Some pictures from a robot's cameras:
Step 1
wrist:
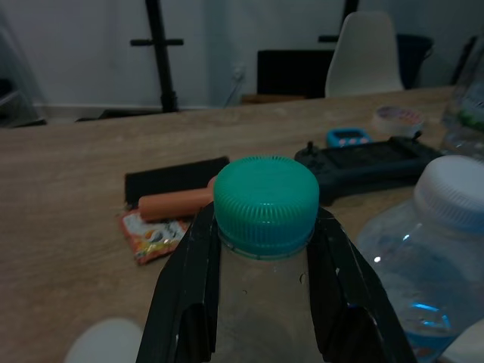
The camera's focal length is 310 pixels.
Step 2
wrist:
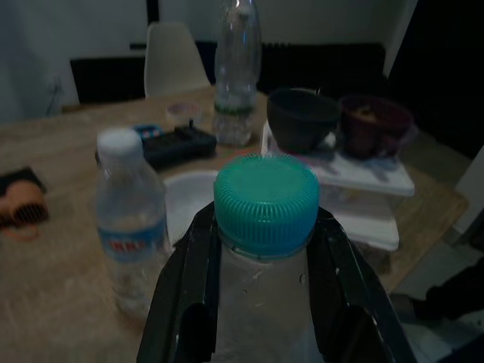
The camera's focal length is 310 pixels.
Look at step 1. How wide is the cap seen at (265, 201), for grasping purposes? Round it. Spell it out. Three centimetres
